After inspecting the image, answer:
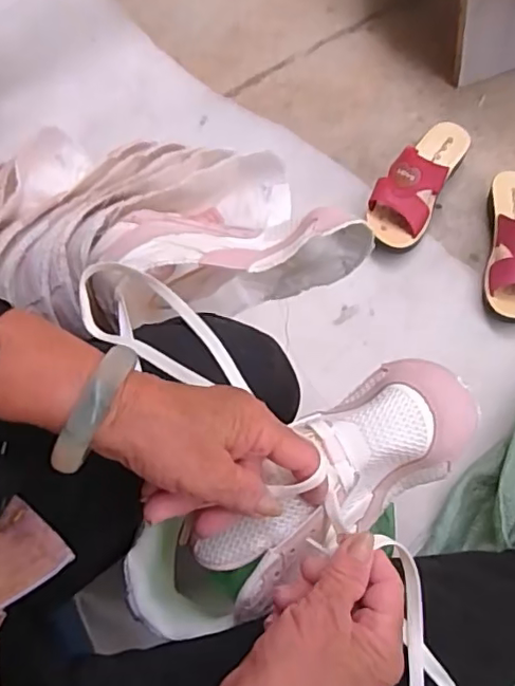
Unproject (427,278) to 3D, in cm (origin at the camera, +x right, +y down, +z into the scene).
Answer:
(23.7, -8.5, 81.0)

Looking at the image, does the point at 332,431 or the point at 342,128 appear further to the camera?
the point at 342,128

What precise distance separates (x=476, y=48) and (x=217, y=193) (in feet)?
1.942

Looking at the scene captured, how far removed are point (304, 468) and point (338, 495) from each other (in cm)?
4.2

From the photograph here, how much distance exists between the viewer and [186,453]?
0.283 m

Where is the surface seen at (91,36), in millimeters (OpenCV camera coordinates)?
(-247, -466, 1022)

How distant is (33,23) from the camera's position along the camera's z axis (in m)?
1.040

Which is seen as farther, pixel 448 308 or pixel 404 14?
pixel 404 14

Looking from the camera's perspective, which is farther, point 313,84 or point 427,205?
point 313,84

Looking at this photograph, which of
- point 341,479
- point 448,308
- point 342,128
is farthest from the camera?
point 342,128

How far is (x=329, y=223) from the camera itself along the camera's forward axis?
44.7 cm

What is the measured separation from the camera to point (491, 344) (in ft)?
2.474

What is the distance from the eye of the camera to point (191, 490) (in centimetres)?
28.8

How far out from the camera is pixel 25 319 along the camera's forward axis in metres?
0.290

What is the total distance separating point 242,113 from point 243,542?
781 millimetres

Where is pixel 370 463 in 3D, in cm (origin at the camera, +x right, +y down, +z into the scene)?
(6.9, 7.4, 35.0)

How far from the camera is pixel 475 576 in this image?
43.5 centimetres

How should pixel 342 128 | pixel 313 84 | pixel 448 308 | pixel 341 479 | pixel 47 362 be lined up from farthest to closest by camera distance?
1. pixel 313 84
2. pixel 342 128
3. pixel 448 308
4. pixel 341 479
5. pixel 47 362

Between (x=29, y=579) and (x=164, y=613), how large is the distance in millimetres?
91

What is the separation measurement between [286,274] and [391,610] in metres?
0.349

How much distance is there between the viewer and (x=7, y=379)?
0.273 m

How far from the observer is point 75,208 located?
20.77 inches

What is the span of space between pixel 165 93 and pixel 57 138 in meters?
0.419
